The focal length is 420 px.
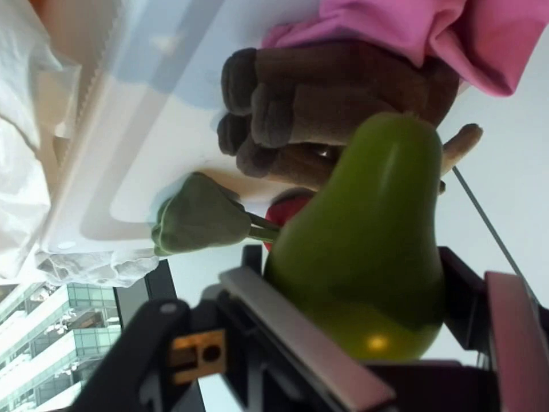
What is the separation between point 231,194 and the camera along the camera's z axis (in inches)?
14.95

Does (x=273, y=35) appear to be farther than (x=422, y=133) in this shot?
Yes

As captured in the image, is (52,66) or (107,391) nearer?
(107,391)

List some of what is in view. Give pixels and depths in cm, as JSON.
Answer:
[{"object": "green pear", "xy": [368, 228], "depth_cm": 12.9}]

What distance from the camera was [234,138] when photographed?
258 millimetres

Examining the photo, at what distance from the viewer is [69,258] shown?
2.123 feet

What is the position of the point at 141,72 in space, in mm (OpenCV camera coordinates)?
(-65, -66, 206)

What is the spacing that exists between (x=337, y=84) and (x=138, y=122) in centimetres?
11.4

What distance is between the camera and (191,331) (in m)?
0.108

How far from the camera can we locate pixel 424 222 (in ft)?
0.441

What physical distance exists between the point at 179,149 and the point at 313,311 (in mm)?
186

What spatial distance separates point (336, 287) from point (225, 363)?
0.039 m

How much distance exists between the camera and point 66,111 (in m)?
0.223

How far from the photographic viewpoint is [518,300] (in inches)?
4.51

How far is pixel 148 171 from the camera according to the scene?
0.955 ft

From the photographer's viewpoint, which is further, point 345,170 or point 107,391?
point 345,170

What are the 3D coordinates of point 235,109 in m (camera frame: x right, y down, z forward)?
(-0.020, -0.050, 0.214)

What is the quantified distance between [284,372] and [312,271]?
4.5cm
